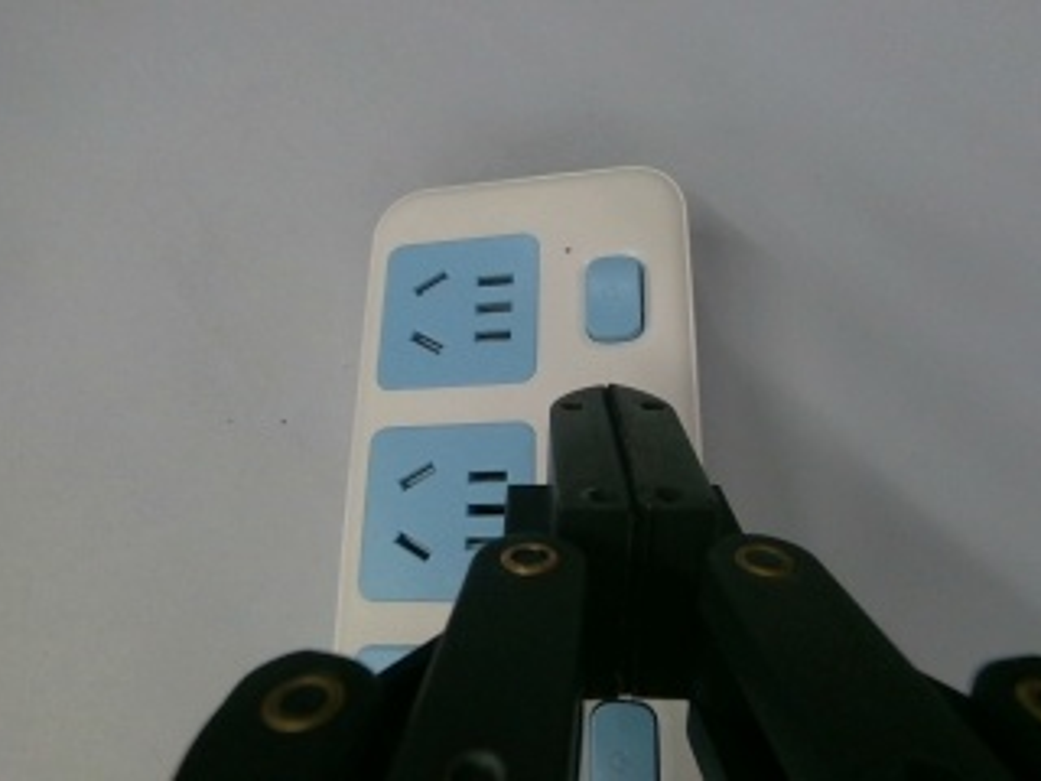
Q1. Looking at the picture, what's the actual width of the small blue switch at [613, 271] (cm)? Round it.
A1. Maybe 1 cm.

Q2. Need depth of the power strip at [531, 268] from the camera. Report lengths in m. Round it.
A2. It's roughly 0.15 m from the lens.

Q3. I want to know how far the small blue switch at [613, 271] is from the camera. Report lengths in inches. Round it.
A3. Estimated at 6 in.

